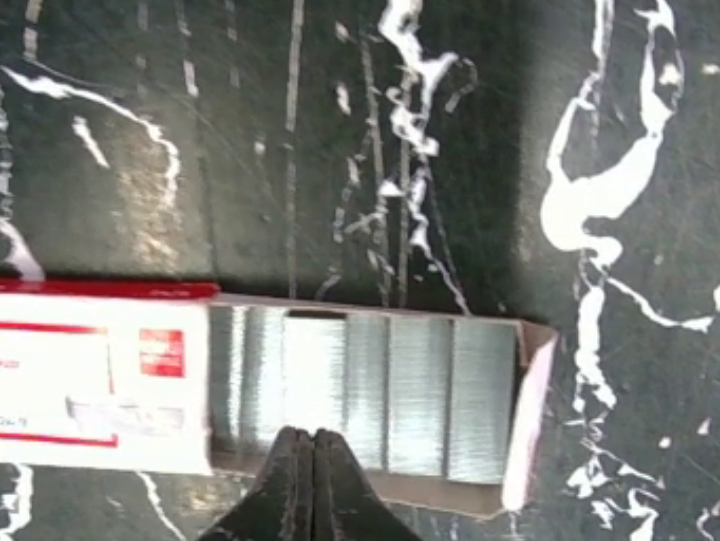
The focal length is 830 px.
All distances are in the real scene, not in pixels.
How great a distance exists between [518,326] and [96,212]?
0.090m

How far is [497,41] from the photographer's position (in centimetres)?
15.8

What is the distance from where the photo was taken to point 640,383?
17.2 centimetres

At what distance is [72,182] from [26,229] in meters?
0.015

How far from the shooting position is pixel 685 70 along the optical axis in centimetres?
15.7

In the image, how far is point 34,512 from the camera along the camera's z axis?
0.191 metres

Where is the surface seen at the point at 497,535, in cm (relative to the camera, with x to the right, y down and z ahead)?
(3.1, 6.0, 18.3)

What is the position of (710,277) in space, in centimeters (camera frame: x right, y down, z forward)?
(6.9, 0.2, 16.6)

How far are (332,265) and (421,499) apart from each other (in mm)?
54

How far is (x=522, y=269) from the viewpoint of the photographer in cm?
16.8

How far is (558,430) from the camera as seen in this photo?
0.176 meters

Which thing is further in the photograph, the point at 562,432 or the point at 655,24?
the point at 562,432

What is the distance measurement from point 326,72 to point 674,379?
94mm

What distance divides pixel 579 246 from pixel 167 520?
111 mm

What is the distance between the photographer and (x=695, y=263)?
0.542 ft

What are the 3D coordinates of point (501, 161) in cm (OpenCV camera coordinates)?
(2.7, -2.1, 16.3)

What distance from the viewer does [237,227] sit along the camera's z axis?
0.170 metres

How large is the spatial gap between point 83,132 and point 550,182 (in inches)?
3.67

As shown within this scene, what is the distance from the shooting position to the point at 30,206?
17.3cm
